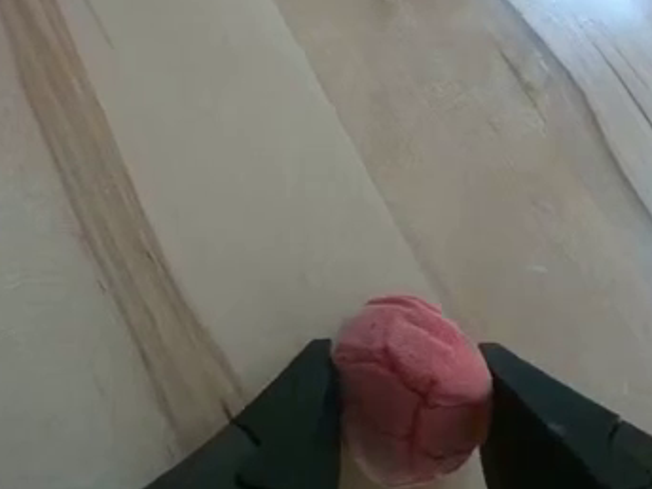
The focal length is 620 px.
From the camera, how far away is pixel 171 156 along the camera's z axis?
0.401 feet

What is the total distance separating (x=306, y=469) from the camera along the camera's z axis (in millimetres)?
62

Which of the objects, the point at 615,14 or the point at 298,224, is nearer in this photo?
the point at 298,224

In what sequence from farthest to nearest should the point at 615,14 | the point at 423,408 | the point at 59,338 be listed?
the point at 615,14 → the point at 59,338 → the point at 423,408

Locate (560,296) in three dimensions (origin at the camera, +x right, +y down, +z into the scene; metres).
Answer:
(0.046, 0.010, 0.119)

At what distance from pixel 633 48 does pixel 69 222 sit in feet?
0.43

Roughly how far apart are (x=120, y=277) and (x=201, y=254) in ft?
0.05

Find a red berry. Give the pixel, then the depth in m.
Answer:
(408, 389), 0.087 m

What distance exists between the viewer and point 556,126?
0.14 meters

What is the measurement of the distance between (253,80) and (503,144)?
0.179 ft

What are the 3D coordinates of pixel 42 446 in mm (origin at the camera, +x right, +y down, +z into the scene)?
(-45, 32, 100)

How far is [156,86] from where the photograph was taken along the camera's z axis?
5.03 inches

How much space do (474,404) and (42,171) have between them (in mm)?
88

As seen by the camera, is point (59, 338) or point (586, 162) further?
point (586, 162)

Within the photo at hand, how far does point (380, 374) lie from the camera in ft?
0.29

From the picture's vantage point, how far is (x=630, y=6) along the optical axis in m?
0.15

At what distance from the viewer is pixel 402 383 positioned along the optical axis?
87 mm

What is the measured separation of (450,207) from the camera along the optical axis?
12.4cm
